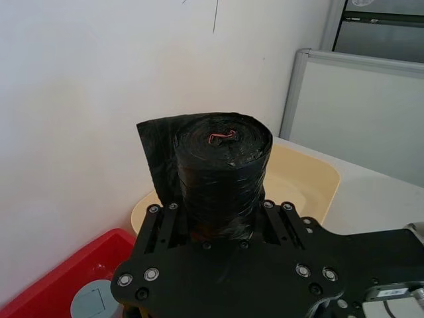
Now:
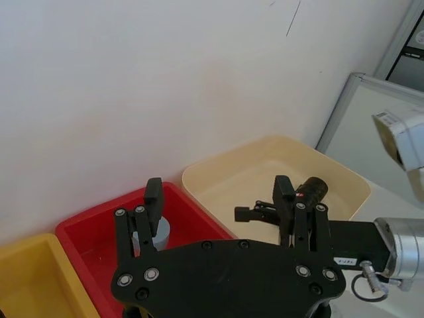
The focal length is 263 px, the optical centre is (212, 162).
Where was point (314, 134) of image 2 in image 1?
[274, 121]
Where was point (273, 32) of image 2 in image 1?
[196, 31]
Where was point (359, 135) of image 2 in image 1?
[319, 112]
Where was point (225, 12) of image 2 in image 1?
[126, 23]
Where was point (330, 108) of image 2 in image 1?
[284, 91]
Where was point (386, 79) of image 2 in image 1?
[333, 49]
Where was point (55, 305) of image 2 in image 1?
out of view
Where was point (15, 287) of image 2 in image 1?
out of view
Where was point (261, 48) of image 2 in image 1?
[186, 52]
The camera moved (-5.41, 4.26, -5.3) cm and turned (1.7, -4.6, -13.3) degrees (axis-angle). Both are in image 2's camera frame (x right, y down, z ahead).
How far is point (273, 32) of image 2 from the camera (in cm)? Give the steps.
In image 1: (196, 31)
Lens distortion: small
With the camera's turn undone = (196, 31) rotated by (-1.7, 4.6, 13.3) degrees = (246, 42)
Disparity in x = 246 - 273 = -27 px
Pixels from centre = 246 - 212 = 34 px
Depth = (focal length · move right - pixels from centre · move ahead) / disparity = (263 · (-5.41) - 34 · (-5.3)) / (-27) = (-1422.83 - (-180.2)) / (-27) = -1242.63 / (-27) = 46.0 cm
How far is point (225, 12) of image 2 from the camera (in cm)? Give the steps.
In image 1: (126, 23)
Lens distortion: small
With the camera's turn undone = (126, 23) rotated by (-1.7, 4.6, 13.3) degrees = (182, 22)
Disparity in x = 182 - 225 = -43 px
Pixels from centre = 182 - 212 = -30 px
Depth = (focal length · move right - pixels from centre · move ahead) / disparity = (263 · (-5.41) - (-30) · (-5.3)) / (-43) = (-1422.83 - 159) / (-43) = -1581.83 / (-43) = 36.8 cm
